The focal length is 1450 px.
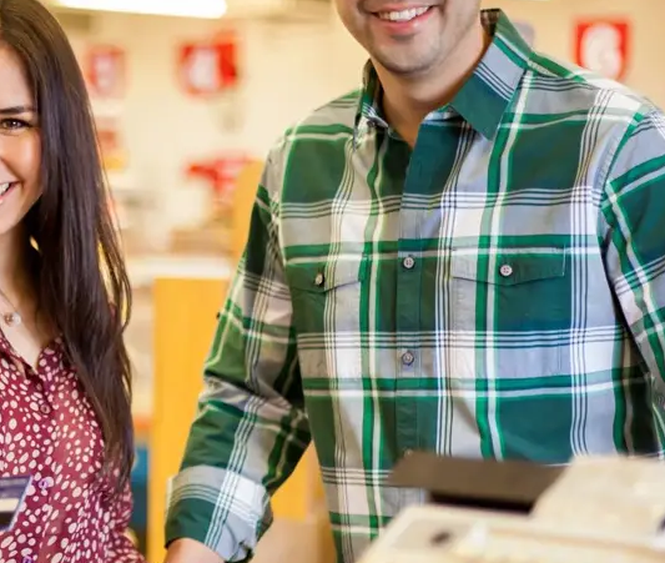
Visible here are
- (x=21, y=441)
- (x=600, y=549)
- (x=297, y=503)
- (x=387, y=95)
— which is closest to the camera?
(x=600, y=549)

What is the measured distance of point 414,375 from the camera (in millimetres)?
2097

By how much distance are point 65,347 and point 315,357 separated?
401 millimetres

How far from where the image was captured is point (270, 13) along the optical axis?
976 cm

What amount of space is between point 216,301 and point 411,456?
3393 mm

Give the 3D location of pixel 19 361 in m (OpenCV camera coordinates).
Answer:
(-0.42, 0.11, 1.91)

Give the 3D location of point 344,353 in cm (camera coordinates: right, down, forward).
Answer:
(2, 11, 215)

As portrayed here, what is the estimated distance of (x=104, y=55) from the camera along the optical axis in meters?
11.5

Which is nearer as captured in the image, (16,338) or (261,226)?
(16,338)

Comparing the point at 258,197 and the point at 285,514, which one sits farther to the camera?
the point at 285,514

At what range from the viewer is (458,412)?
2.07 meters

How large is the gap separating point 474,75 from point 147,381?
5.34m

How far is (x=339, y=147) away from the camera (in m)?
2.25

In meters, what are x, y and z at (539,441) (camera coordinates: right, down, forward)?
(0.29, 0.22, 2.04)

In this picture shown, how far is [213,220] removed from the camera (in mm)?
8763

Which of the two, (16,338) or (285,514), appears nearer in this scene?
(16,338)

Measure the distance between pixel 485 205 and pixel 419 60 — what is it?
0.74ft

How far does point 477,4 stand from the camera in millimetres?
2089

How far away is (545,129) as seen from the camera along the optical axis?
206 cm

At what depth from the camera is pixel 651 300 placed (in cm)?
195

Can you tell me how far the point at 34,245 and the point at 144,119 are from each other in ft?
34.7

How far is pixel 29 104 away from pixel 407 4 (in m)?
0.53

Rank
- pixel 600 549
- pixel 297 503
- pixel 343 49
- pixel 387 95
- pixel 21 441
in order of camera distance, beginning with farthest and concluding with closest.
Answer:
1. pixel 343 49
2. pixel 297 503
3. pixel 387 95
4. pixel 21 441
5. pixel 600 549
